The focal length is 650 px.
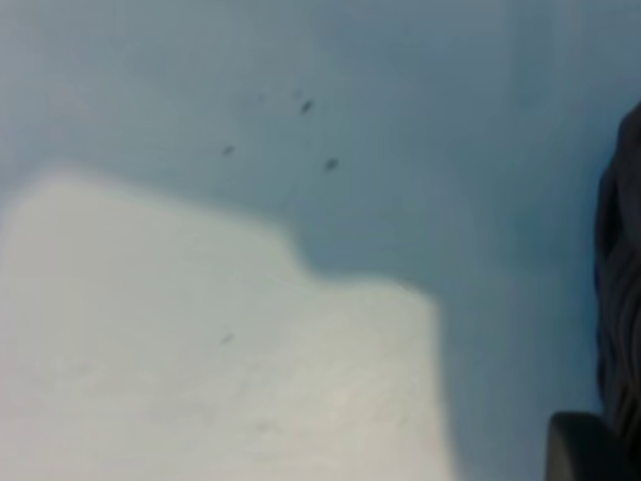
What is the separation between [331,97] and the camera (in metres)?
0.159

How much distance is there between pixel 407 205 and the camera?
16.3 cm

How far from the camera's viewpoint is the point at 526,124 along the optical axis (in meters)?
0.160

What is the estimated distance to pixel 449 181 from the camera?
0.162 metres

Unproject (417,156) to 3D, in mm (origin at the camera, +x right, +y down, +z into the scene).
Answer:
(24, -21, 161)

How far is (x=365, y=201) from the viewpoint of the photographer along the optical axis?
163mm

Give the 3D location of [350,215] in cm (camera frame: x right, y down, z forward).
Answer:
(0.8, -0.6, 16.4)

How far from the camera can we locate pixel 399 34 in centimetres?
15.6

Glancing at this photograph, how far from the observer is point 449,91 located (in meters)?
0.158

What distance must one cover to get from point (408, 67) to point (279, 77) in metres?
0.032

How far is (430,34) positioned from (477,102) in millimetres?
20

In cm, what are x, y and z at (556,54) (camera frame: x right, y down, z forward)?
(5.7, -4.5, 15.6)

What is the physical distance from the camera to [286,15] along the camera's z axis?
0.157 m

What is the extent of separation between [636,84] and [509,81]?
3.1 cm

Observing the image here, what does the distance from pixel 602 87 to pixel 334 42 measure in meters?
0.067

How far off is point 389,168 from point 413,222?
0.049 ft

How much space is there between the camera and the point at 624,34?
0.156 m
